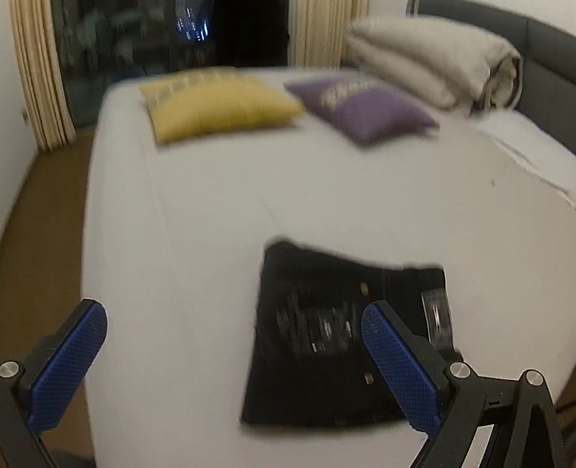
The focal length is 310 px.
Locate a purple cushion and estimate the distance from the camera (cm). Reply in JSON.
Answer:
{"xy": [364, 105], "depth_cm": 84.7}

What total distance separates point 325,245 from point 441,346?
253mm

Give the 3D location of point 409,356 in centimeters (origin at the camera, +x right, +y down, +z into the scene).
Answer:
(3.8, 3.6, 8.4)

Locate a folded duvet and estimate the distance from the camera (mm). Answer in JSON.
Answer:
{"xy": [429, 60], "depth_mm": 1235}

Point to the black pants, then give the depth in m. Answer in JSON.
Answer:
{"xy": [344, 343], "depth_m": 0.345}

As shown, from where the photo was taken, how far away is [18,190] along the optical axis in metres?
1.422

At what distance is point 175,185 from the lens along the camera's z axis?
59.5cm

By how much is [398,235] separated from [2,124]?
80.74 inches

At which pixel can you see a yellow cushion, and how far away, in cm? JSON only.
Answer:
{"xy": [218, 105], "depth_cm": 74.8}

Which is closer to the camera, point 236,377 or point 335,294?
point 236,377

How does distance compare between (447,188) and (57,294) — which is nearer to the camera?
(447,188)

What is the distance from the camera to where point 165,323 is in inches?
14.36

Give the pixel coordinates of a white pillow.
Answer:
(546, 161)

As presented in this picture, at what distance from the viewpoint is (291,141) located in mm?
817

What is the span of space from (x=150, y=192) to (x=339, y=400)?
0.498m

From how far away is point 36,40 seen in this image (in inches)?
49.17

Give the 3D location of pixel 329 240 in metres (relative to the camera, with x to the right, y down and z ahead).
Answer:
(0.072, 0.011, 0.530)

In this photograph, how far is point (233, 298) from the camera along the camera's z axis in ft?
1.357

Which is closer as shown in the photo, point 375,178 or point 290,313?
point 290,313

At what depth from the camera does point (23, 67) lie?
1302mm

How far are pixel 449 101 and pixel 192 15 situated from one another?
2094 millimetres

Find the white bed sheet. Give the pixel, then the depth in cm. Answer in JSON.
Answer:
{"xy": [192, 217], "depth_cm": 52.9}

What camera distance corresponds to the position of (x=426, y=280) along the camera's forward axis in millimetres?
401
